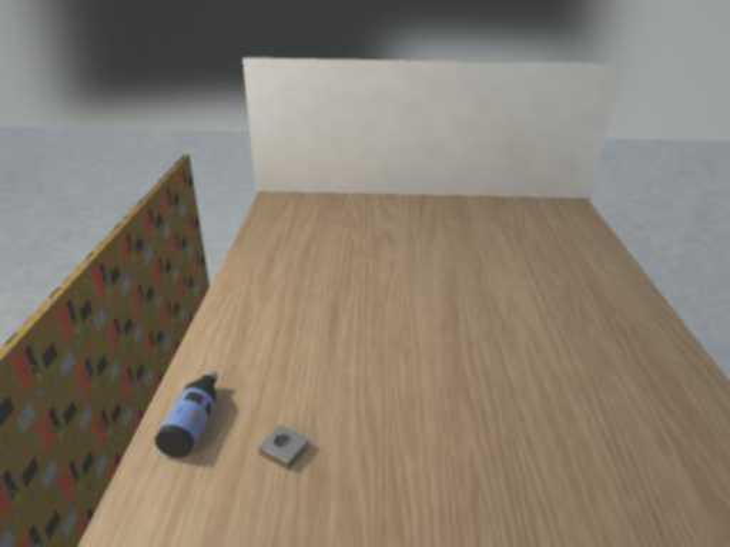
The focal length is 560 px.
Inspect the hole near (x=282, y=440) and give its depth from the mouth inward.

1.3 cm

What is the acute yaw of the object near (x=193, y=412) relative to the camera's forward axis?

7 deg

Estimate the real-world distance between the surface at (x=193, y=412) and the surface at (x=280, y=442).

16.0 cm

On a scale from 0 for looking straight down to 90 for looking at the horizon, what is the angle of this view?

59 deg

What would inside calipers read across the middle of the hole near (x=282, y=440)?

3.0 cm

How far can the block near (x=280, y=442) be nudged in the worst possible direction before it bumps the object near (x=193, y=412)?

10.8 cm

